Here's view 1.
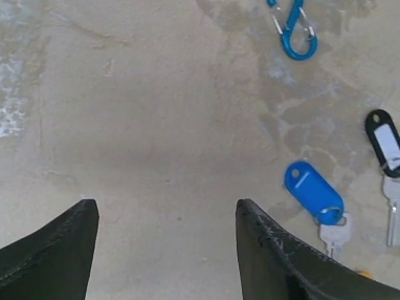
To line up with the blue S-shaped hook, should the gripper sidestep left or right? Right.
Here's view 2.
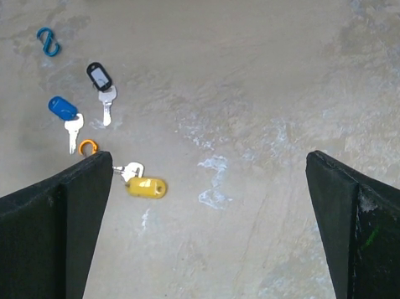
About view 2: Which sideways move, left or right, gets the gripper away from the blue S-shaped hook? Right.
